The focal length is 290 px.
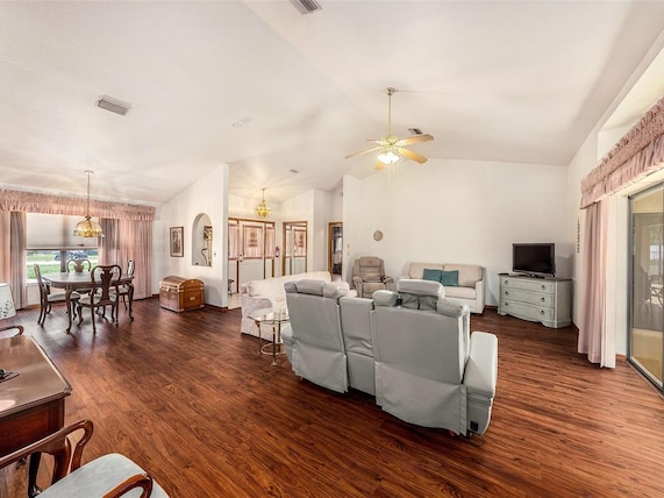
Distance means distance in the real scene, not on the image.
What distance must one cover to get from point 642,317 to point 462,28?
3.57 metres

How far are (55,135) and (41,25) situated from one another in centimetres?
206

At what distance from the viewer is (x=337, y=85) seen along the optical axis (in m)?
3.63

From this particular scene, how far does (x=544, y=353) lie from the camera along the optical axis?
12.1ft

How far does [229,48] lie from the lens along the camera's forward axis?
285 cm

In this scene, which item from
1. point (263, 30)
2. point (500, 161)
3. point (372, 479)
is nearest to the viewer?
point (372, 479)

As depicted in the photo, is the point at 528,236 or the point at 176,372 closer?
the point at 176,372

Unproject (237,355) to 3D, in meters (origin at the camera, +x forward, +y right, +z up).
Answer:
(3.67, -1.16, -1.32)

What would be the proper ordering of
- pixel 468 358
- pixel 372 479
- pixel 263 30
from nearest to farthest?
pixel 372 479
pixel 468 358
pixel 263 30

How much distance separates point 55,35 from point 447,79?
11.3 feet

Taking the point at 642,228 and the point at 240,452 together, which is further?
the point at 642,228

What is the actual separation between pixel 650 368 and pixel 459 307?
2.81 metres

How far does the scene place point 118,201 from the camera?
269 inches

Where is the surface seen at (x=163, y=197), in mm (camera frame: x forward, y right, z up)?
(7199, -4062, 1254)

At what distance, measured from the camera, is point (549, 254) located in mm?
5048

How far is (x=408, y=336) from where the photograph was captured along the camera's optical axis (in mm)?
2109

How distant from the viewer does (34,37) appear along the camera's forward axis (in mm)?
2490

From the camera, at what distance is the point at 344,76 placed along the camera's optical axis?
10.8ft

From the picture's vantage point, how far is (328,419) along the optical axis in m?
2.32

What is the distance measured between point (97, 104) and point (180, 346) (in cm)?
308

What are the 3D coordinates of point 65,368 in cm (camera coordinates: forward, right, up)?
(332, -294, -132)

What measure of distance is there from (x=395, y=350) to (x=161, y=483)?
1661 mm

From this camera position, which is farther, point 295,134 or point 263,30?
point 295,134
